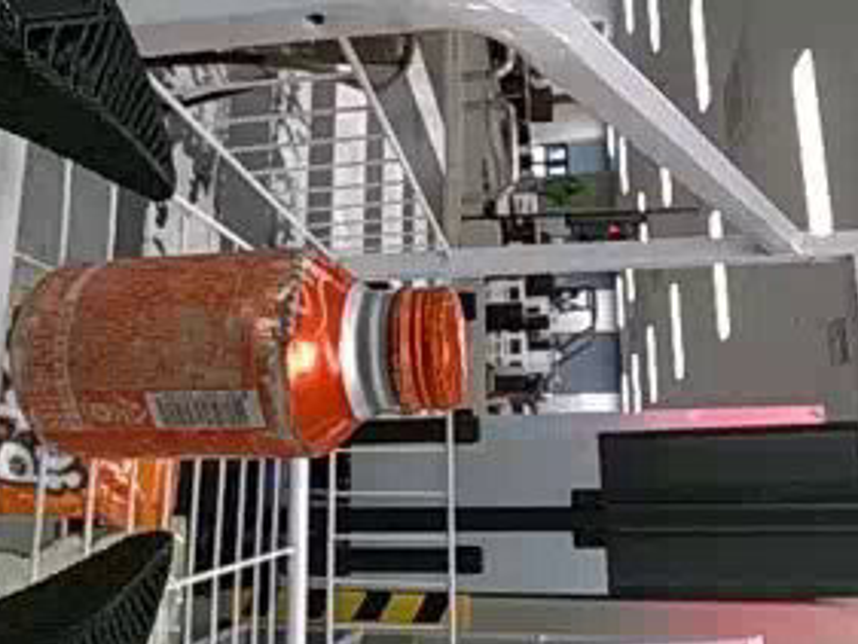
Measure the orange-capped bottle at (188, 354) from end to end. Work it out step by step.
Actual size: about 13.3 cm
Endpoints: (13, 354), (462, 354)
Apparent size = 462 - 13 = 449 px
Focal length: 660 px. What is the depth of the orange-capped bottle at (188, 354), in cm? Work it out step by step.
Depth = focal length * actual size / apparent size = 660 * 13.3 / 449 = 19.6 cm
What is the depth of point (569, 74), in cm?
21.4
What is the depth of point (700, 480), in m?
1.301
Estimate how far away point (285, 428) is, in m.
0.181
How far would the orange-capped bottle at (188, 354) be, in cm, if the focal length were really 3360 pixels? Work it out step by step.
Depth = focal length * actual size / apparent size = 3360 * 13.3 / 449 = 99.5 cm
